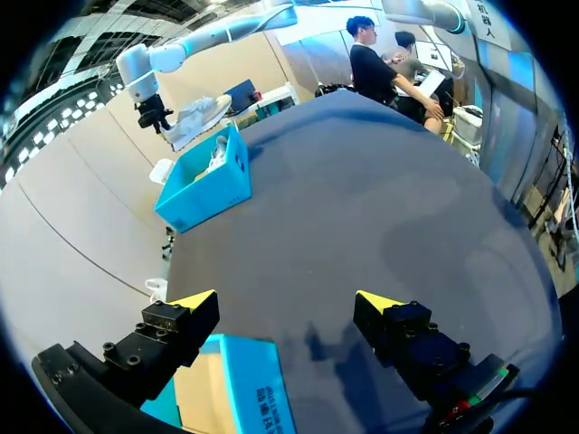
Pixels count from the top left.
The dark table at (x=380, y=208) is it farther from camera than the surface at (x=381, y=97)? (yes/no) no
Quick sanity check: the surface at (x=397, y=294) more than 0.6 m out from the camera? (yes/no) no
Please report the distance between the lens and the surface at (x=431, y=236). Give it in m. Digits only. 0.294
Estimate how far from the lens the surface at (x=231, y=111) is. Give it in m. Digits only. 1.649
